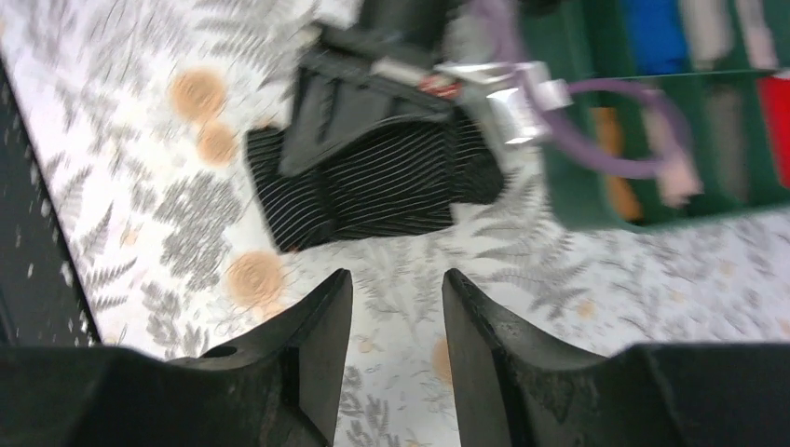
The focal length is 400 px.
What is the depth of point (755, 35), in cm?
34.4
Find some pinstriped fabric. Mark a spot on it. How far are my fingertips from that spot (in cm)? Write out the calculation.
Where the fingertips would meet: at (396, 277), depth ~ 14.9 cm
Pinstriped fabric: at (379, 191), depth ~ 31.1 cm
Ahead = object depth - fingertip depth = 31.1 - 14.9 = 16.2 cm
Right of the fingertips ~ -1.4 cm
Down from the fingertips ~ -4.7 cm
Distance = sqrt(ahead**2 + right**2 + down**2) = sqrt(16.2**2 + (-1.4)**2 + (-4.7)**2) = 16.9 cm
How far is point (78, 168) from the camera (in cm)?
28.4
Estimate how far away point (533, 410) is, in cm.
5.1
